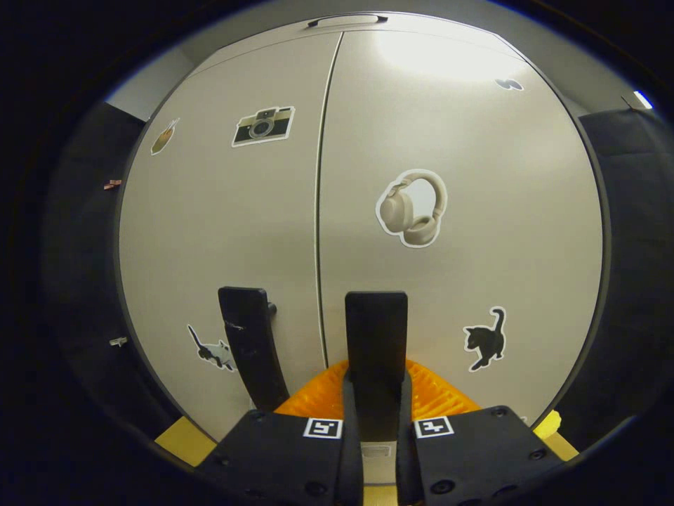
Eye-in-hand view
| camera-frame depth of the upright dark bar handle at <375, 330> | 4 inches |
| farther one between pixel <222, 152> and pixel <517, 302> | pixel <222, 152> |
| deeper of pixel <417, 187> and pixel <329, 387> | pixel <417, 187> |
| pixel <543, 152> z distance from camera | 4 inches |
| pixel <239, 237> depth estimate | 6 inches |
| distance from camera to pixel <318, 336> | 6 inches |
